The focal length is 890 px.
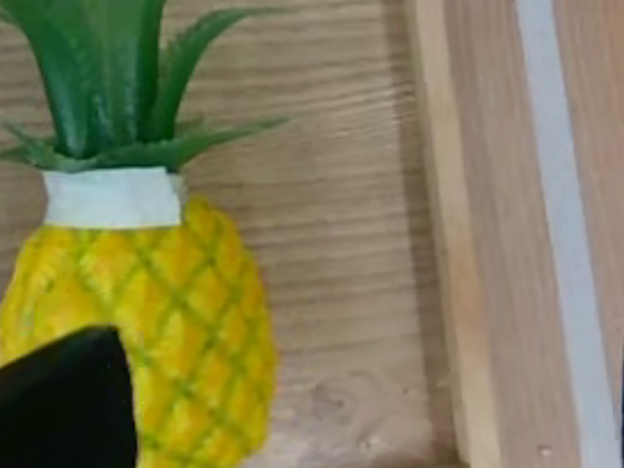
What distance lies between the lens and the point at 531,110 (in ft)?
0.855

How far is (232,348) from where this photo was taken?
0.197 metres

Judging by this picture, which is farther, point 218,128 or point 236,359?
point 218,128

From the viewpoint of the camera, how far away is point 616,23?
0.862 ft

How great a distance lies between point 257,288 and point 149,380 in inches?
1.35

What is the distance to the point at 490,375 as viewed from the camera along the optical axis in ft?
0.852

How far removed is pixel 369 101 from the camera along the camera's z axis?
248 millimetres

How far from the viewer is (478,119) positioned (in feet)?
0.851

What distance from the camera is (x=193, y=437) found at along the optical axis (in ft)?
0.629

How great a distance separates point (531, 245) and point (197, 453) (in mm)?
117

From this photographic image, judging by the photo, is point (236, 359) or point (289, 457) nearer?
point (236, 359)

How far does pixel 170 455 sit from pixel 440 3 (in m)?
0.129

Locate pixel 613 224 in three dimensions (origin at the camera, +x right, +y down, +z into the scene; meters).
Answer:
(0.092, -0.002, 0.263)

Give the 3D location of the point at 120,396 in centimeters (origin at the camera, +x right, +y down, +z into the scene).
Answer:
(-2.3, 2.0, 12.2)

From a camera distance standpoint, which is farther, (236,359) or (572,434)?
(572,434)

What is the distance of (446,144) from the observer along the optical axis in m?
0.234

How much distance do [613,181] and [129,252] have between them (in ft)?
0.488
